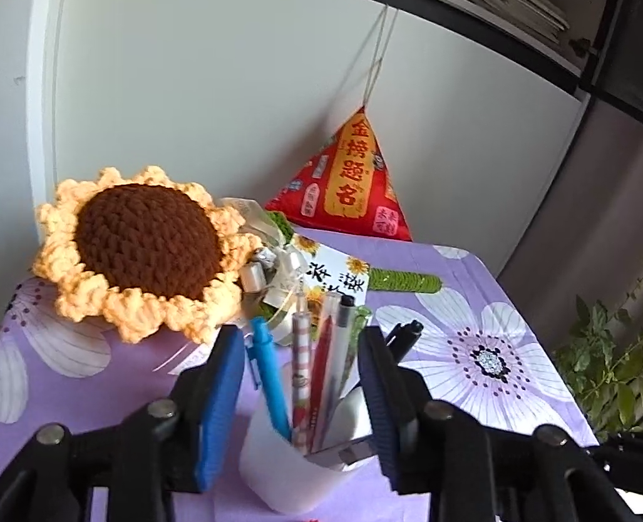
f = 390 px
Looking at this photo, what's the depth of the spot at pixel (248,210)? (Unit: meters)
0.351 meters.
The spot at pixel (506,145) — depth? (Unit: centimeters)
71.9 centimeters.
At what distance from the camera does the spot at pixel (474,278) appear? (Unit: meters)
0.516 meters.
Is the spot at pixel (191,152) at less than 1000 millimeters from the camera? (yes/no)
Yes.
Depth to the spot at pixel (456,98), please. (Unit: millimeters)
631 millimeters.
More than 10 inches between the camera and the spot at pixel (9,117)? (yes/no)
Yes.
